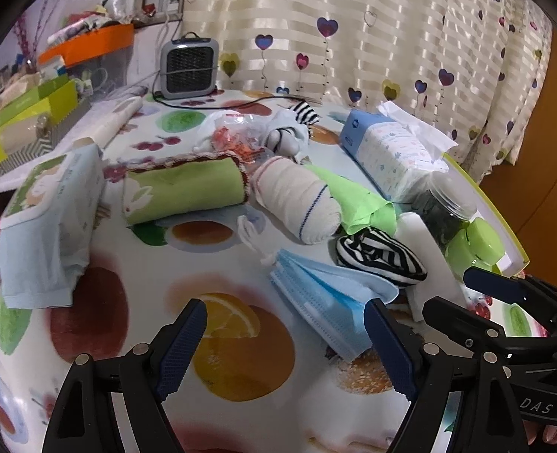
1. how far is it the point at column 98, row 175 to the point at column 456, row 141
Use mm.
Around 1111 millimetres
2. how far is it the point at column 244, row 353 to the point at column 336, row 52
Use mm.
Around 734 millimetres
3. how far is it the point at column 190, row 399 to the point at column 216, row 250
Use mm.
Around 111 millimetres
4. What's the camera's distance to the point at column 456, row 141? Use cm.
Around 70 centimetres
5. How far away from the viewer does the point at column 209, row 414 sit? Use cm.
Around 10 centimetres
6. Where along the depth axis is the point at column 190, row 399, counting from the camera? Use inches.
Around 4 inches
